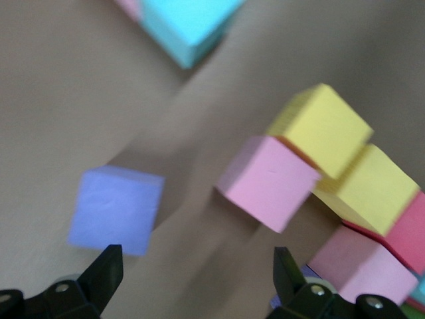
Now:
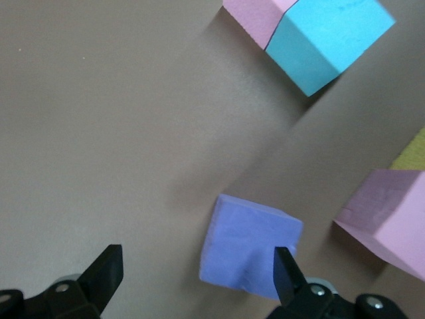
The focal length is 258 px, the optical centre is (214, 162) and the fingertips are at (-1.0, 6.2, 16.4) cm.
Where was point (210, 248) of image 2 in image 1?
[77, 214]
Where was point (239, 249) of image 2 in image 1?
[104, 213]
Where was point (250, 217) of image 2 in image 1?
[111, 184]
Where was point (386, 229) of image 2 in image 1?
[236, 189]
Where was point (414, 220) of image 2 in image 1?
[260, 180]
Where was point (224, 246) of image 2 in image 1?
[90, 211]
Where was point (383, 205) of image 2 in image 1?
[242, 168]
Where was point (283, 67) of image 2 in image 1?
[155, 40]
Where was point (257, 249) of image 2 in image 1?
[121, 212]
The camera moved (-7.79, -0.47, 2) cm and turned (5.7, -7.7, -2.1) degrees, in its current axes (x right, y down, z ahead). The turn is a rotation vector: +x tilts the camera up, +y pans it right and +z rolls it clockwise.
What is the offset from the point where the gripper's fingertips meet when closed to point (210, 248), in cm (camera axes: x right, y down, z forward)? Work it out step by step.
Same point in image 1: (77, 214)
Lens distortion: small
Without the rotation = (77, 214) rotated by (-5.7, 7.7, 2.1) degrees = (114, 233)
Parallax in x = 114 - 210 = -96 px
Pixels from centre = 114 - 214 = -100 px
Depth = (focal length * move right - pixels from centre * move ahead) / parallax = (258 * (-7.79) - (-100) * 2) / (-96) = (-2009.82 - (-200)) / (-96) = -1809.82 / (-96) = 18.9 cm
Right of the camera = (x - centre x) * depth / focal length = (210 - 214) * 18.9 / 258 = -0.3 cm
Down from the camera = (y - centre y) * depth / focal length = (248 - 162) * 18.9 / 258 = 6.3 cm
From the fingertips = (right, down, depth) - fingertips = (-0.3, 6.3, 18.9) - (-1.0, 6.2, 16.4) = (0.7, 0.1, 2.5) cm
Would the fingertips close on that exact spot? no
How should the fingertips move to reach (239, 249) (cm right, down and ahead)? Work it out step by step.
Same point in image 1: (104, 213)
Lens distortion: small
Without the rotation = (104, 213) rotated by (-5.7, 7.7, 2.1) degrees = (139, 234)
Parallax in x = 139 - 239 = -100 px
Pixels from centre = 139 - 214 = -75 px
Depth = (focal length * move right - pixels from centre * move ahead) / parallax = (258 * (-7.79) - (-75) * 2) / (-100) = (-2009.82 - (-150)) / (-100) = -1859.82 / (-100) = 18.6 cm
Right of the camera = (x - centre x) * depth / focal length = (239 - 214) * 18.6 / 258 = 1.8 cm
Down from the camera = (y - centre y) * depth / focal length = (249 - 162) * 18.6 / 258 = 6.3 cm
From the fingertips = (right, down, depth) - fingertips = (1.8, 6.3, 18.6) - (-1.0, 6.2, 16.4) = (2.8, 0.1, 2.2) cm
Would the fingertips close on that exact spot? no
